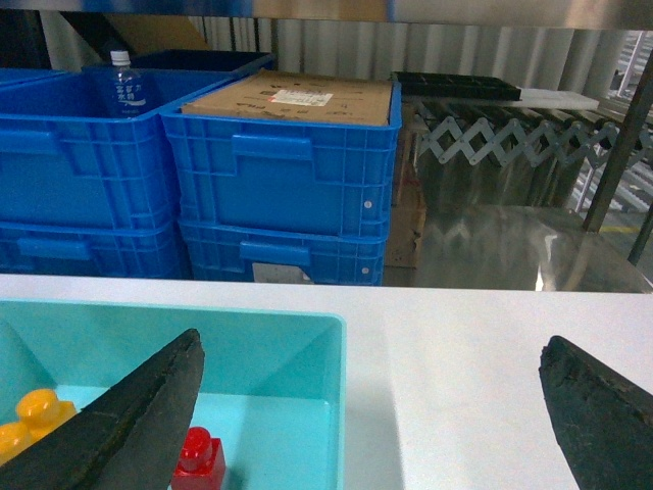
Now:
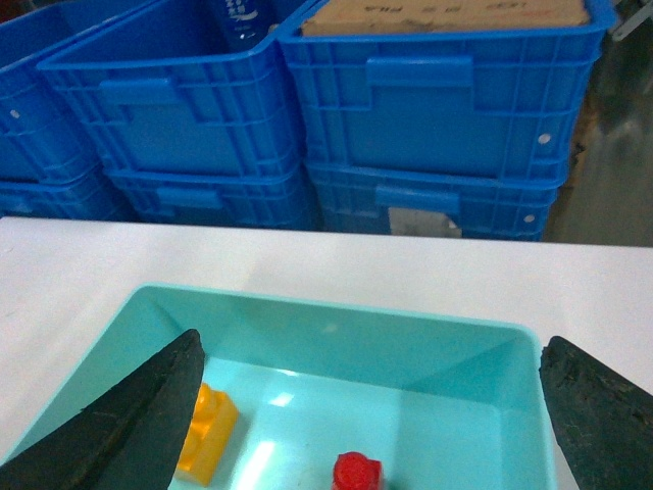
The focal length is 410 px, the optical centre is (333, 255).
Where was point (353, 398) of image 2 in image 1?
[203, 407]
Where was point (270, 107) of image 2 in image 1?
[147, 167]
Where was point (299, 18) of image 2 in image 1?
[180, 103]
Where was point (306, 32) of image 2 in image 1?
[185, 111]
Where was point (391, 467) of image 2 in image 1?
[233, 455]
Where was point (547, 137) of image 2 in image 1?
[369, 203]
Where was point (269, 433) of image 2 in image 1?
hidden
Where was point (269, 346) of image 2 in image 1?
[124, 361]
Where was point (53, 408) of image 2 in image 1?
out of view
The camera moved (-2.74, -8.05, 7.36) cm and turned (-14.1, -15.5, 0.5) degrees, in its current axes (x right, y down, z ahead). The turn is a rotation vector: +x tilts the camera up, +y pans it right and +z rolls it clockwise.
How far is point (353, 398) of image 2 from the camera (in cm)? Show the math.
Same point in image 1: (203, 407)
Lens distortion: small
Without the rotation = (203, 407) rotated by (14.1, 15.5, -0.5) degrees = (323, 296)
Parallax in y = 296 - 398 = -102 px
Pixels from centre = 296 - 255 = 41 px
Depth = (focal length · move down - pixels from centre · move ahead) / parallax = (410 · (-8.05) - 41 · 7.36) / (-102) = (-3300.5 - 301.76) / (-102) = -3602.26 / (-102) = 35.3 cm
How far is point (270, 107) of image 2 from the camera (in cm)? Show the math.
Same point in image 1: (147, 167)
Lens distortion: small
Without the rotation = (147, 167) rotated by (14.1, 15.5, -0.5) degrees = (258, 67)
Parallax in y = 67 - 107 = -40 px
Pixels from centre = 67 - 255 = -188 px
Depth = (focal length · move down - pixels from centre · move ahead) / parallax = (410 · (-8.05) - (-188) · 7.36) / (-40) = (-3300.5 - (-1383.68)) / (-40) = -1916.82 / (-40) = 47.9 cm
